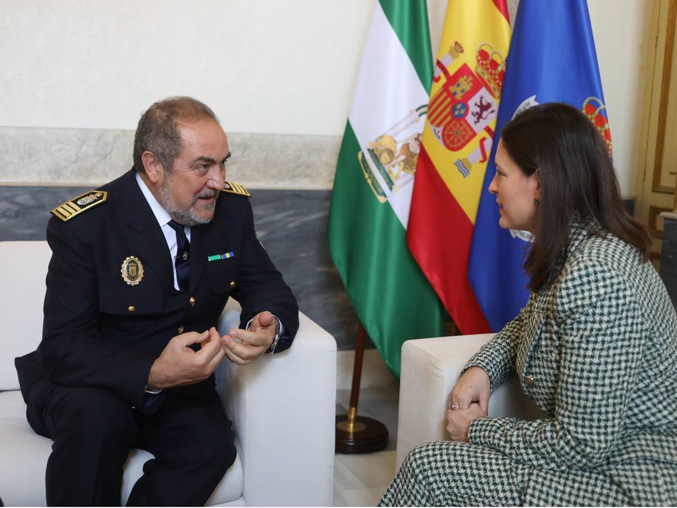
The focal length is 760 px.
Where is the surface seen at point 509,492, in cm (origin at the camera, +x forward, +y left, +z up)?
(156, -35, -49)

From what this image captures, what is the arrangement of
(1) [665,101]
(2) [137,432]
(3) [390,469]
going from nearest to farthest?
(2) [137,432] → (3) [390,469] → (1) [665,101]

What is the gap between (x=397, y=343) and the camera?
2.95 m

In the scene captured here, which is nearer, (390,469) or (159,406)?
(159,406)

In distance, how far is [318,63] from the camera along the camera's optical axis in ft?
10.4

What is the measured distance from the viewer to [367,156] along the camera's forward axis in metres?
2.90

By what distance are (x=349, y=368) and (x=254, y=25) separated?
153 cm

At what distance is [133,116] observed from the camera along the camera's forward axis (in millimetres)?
2953

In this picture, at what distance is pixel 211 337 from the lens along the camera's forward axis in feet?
6.12

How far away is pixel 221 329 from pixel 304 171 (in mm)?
1099

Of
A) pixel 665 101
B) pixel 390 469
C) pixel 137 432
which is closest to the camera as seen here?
pixel 137 432

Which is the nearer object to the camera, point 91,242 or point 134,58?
point 91,242

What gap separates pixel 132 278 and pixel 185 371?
332mm

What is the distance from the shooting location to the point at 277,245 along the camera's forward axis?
126 inches

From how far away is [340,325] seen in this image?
11.1 feet

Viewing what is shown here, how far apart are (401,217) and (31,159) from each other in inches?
55.3

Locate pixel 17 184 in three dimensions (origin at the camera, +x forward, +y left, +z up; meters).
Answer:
(2.77, 1.17, 0.25)

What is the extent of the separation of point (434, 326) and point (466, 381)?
1.13 meters

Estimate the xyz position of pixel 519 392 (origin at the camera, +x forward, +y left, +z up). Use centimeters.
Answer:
(200, -47, -36)

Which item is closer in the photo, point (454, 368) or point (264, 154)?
point (454, 368)

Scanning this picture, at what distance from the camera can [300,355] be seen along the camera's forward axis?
2.03 metres

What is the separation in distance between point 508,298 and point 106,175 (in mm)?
1596

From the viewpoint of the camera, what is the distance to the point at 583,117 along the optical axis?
164 centimetres
